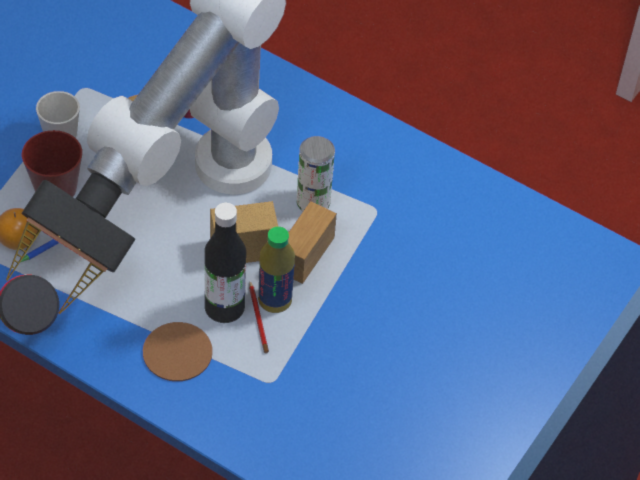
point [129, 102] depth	2.6 meters
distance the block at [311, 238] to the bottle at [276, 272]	0.1 meters
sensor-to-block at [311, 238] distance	2.7 meters
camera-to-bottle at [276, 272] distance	2.6 meters
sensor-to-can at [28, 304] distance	2.6 meters
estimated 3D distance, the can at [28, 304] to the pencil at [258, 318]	0.3 meters
